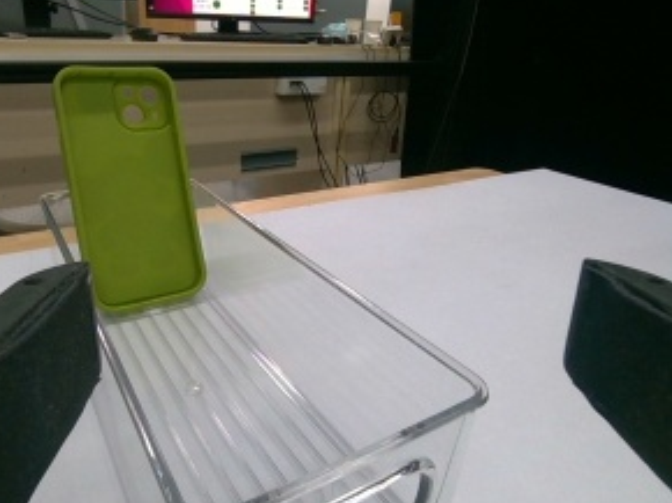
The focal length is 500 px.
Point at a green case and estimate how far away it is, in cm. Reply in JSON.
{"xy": [123, 151], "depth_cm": 32.4}
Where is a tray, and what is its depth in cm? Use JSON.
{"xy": [283, 406], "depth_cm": 24.7}
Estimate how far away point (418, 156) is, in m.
1.622
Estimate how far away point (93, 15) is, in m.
1.913
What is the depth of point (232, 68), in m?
1.190
